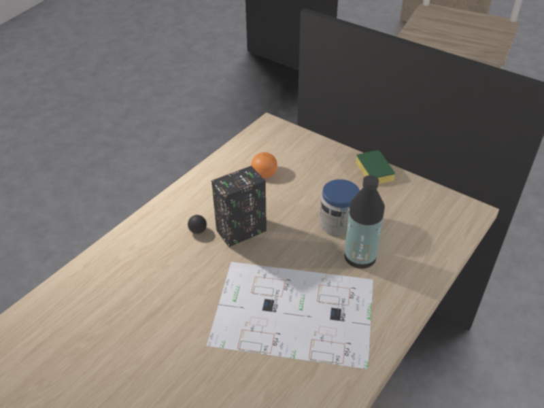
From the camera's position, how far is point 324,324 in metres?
1.122

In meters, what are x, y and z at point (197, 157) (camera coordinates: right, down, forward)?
(-0.327, -0.205, 2.584)

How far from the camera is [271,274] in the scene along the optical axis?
3.985 feet

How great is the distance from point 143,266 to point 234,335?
264 millimetres

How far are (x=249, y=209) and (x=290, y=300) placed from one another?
8.26 inches

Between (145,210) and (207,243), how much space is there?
184 millimetres

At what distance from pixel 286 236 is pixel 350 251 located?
0.520 feet

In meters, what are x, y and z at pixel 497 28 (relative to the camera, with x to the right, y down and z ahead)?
(0.948, -0.739, 2.473)

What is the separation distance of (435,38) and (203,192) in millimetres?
1459

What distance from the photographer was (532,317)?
6.386 feet

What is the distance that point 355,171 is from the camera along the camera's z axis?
1.457 metres

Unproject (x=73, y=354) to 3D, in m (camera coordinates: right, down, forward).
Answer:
(-0.364, 0.276, 1.077)

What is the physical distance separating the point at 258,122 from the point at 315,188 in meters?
0.311

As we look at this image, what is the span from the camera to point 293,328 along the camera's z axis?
1.115 meters

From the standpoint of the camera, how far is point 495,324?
1925mm

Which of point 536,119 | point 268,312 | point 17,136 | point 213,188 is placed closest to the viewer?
point 268,312

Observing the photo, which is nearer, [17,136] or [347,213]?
[347,213]

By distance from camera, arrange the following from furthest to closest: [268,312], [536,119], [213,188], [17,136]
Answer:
[17,136] > [536,119] > [213,188] > [268,312]

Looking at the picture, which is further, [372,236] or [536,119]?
[536,119]

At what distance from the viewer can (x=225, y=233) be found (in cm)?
125.5

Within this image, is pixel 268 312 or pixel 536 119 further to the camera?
pixel 536 119

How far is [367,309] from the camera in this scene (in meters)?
1.148

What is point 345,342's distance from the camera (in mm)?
1092
